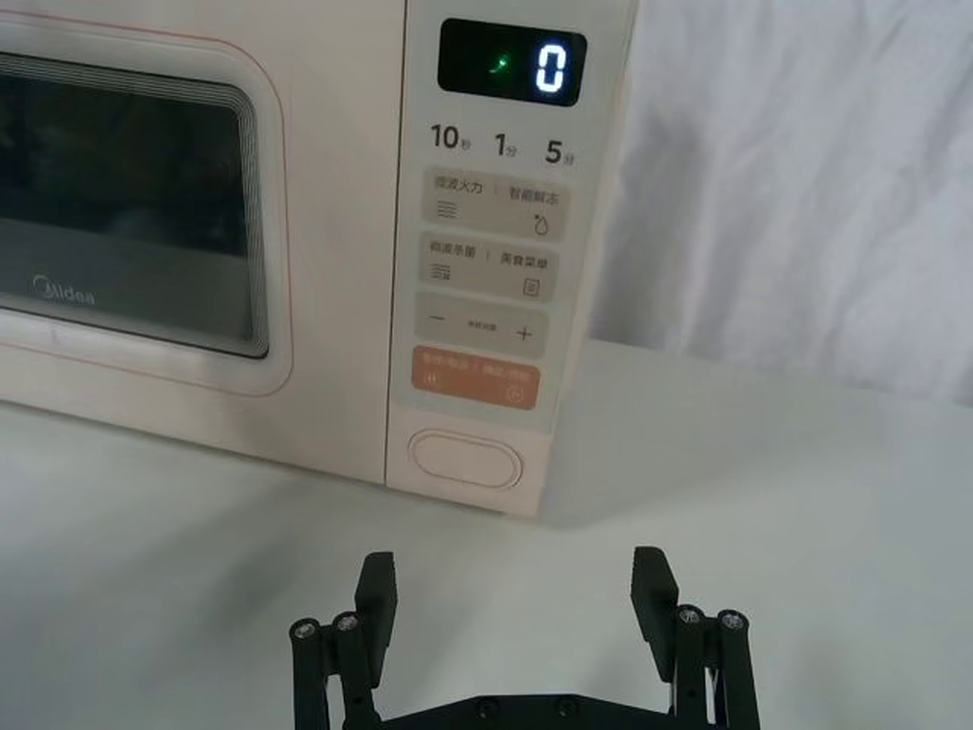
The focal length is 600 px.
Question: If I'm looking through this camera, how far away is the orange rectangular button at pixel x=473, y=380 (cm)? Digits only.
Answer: 27.6

